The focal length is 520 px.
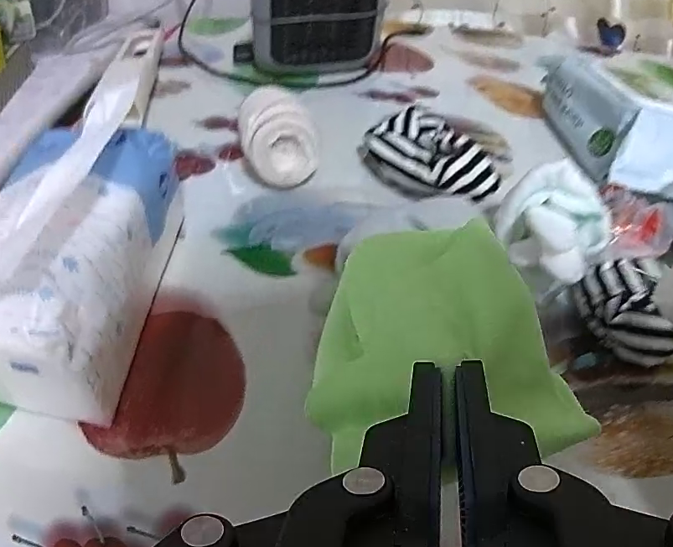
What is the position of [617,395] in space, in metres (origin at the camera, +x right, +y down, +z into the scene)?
(0.127, 0.059, 0.208)

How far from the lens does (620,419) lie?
200 millimetres

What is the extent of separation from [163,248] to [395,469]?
206 mm

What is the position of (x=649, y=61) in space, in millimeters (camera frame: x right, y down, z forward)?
(399, -279, 544)

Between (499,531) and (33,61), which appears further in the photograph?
(33,61)

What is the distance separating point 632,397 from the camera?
20.7cm

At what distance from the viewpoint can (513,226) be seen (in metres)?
0.227

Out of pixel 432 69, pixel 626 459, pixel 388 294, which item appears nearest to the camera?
pixel 388 294

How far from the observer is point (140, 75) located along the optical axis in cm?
37.3

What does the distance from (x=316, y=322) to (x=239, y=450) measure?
7.4 centimetres

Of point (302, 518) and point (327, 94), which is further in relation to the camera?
point (327, 94)

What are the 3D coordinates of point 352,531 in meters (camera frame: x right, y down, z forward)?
(0.001, 0.039, 0.073)

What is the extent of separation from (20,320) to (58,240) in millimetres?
37

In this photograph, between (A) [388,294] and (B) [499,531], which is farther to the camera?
(A) [388,294]

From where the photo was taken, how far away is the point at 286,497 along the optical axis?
18.4cm

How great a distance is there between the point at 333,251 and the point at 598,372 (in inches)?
5.94

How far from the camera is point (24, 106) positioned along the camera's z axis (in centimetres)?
43.4

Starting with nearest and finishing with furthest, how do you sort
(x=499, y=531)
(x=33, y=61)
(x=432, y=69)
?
(x=499, y=531) → (x=432, y=69) → (x=33, y=61)

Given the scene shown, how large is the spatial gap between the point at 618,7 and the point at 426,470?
2.360 ft

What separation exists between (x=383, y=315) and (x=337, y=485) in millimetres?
70

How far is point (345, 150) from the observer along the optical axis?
0.354m

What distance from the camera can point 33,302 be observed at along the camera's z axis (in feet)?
0.543

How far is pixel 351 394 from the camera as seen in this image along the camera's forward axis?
0.446 ft
